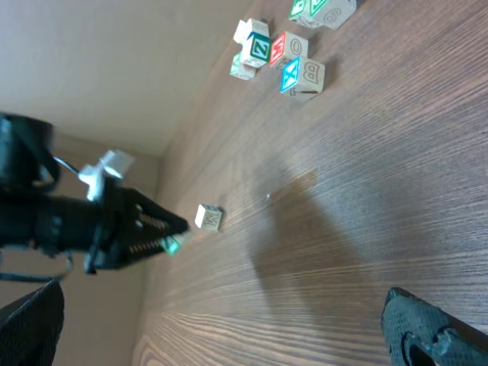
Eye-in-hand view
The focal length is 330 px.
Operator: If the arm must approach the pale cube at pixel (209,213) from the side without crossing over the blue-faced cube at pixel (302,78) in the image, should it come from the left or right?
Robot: left
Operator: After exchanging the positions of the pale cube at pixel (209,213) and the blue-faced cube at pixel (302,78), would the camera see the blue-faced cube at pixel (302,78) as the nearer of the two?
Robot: no
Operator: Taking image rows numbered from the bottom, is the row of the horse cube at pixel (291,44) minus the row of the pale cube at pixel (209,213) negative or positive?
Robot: positive
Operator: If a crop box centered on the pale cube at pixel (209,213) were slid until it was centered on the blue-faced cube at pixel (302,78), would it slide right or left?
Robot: right
